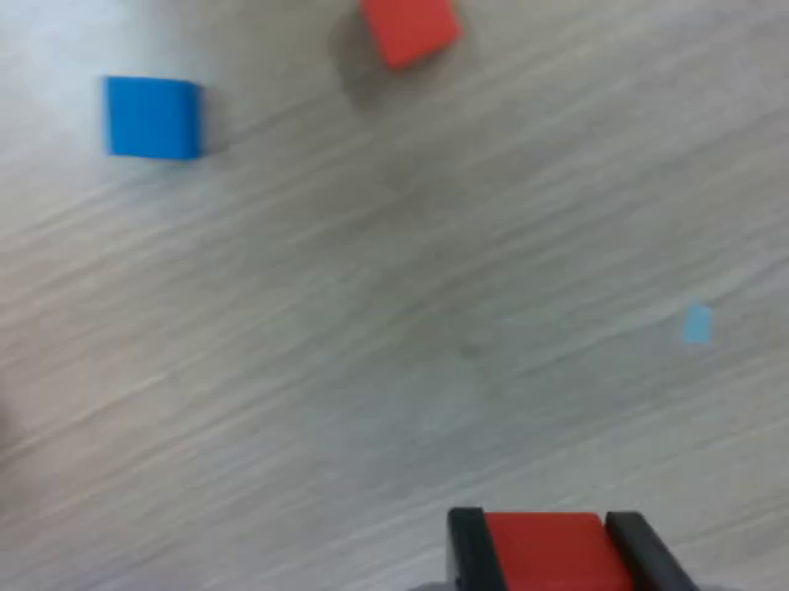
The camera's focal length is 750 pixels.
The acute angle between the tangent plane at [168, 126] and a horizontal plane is 1°.
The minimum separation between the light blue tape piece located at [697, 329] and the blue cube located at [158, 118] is 19 cm.
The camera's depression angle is 75°.
